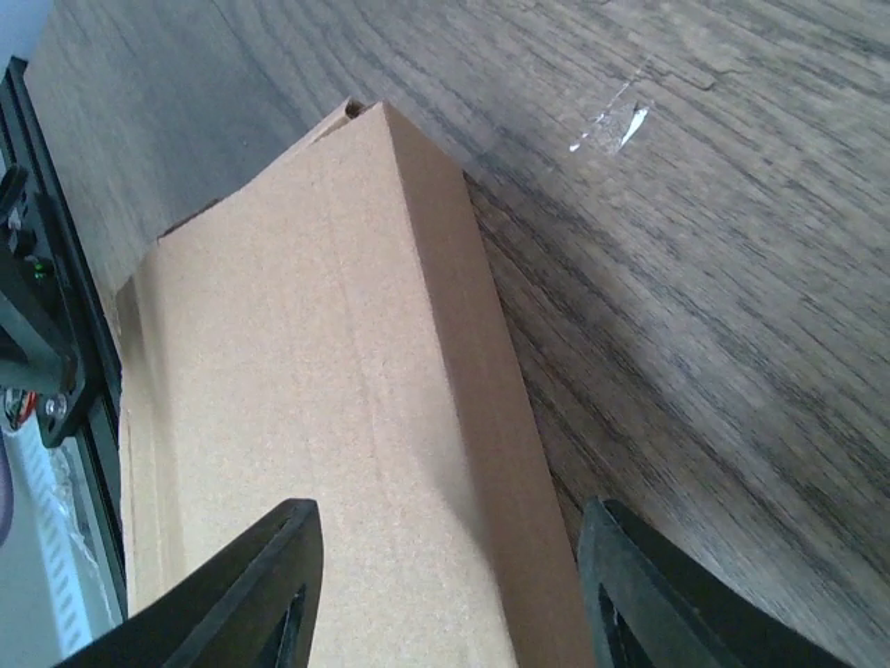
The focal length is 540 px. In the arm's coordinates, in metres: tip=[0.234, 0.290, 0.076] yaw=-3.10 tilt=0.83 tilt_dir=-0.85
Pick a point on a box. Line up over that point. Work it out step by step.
Box: at (316, 351)
Going straight down, the gripper lands at: (495, 518)
Error right in the image ≈ -0.050 m
Error up in the image ≈ 0.037 m
Image right, in the arm's axes = (cos(yaw), sin(yaw)) = (cos(-3.10), sin(-3.10)) = (-0.999, -0.042)
Image up, in the arm's axes = (-sin(yaw), cos(yaw)) = (0.042, -0.999)
Move = error right × image right + error up × image up = -0.050 × (-0.999, -0.042) + 0.037 × (0.042, -0.999) = (0.052, -0.035) m
Target = tip + move = (0.234, 0.290) + (0.052, -0.035) = (0.286, 0.255) m
Length of the move = √(0.052² + (-0.035)²) = 0.063 m
Lined up to begin with (within 0.02 m)? 0.063 ≥ 0.02, so no
